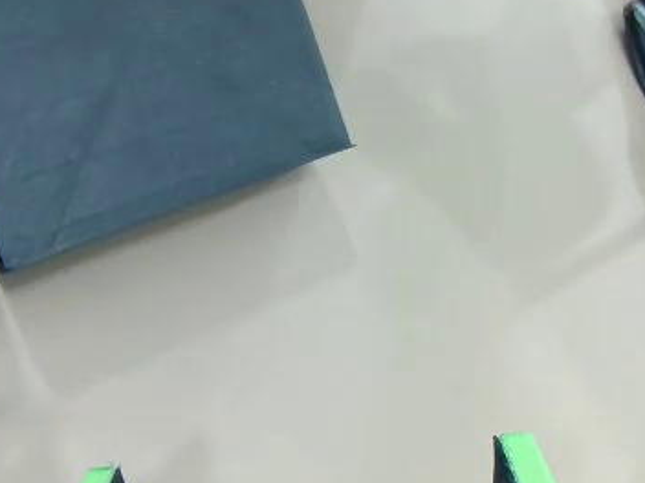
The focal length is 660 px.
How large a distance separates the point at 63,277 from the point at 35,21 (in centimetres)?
14.8

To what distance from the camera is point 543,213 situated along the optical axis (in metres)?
0.530

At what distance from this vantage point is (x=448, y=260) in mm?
478

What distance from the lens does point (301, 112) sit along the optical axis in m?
0.387

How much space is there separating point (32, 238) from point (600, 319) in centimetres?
43.9

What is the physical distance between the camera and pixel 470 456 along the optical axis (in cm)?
44.0

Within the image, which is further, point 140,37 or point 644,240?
point 644,240

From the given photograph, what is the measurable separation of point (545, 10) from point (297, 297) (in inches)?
15.95

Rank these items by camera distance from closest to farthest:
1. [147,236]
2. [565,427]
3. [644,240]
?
1. [147,236]
2. [565,427]
3. [644,240]

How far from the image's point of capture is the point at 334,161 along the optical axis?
1.527 feet

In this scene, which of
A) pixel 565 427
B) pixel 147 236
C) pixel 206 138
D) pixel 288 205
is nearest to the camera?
pixel 206 138

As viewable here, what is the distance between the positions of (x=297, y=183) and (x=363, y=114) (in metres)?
0.082

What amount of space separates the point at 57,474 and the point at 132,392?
2.58 inches

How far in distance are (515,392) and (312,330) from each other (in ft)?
0.545

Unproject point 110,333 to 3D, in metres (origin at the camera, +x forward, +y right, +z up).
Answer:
(0.371, -0.123, -0.053)

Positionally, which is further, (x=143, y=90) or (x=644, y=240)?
(x=644, y=240)

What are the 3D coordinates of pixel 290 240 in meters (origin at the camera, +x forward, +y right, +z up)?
(0.434, -0.021, 0.001)

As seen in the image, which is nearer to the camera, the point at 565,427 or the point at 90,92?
the point at 90,92

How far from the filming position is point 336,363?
16.59 inches

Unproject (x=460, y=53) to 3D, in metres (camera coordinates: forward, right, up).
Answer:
(0.545, 0.118, 0.161)

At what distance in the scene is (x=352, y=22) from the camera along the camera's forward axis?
0.509 metres

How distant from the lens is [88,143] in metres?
0.327

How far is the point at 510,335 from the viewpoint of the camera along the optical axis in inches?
18.95
